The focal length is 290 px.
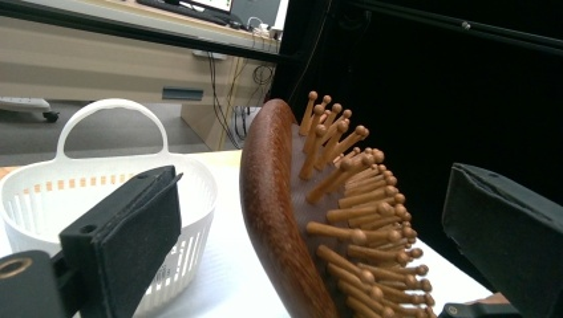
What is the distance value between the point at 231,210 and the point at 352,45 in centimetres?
126.3

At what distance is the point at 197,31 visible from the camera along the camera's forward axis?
1.331 metres

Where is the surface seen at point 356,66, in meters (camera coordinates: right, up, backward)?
(0.370, 0.460, -1.432)

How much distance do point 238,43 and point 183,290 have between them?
4.636 ft

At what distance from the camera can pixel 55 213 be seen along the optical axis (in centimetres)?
24.7

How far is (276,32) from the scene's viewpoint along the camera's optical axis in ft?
5.387

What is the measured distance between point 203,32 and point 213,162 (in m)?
1.053

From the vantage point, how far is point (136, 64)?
50.02 inches

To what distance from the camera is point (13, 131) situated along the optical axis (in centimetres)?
140.5

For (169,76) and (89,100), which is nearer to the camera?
(89,100)

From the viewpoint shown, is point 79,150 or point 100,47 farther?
point 79,150

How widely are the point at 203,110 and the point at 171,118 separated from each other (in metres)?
0.343

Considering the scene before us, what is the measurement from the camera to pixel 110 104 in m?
0.244

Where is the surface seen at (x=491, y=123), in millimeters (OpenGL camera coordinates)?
(737, 124, -1005)

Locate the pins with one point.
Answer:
(352, 199)

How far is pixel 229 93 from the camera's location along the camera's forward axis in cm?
162.4

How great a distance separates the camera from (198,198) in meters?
0.313

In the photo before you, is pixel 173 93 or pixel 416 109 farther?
pixel 173 93
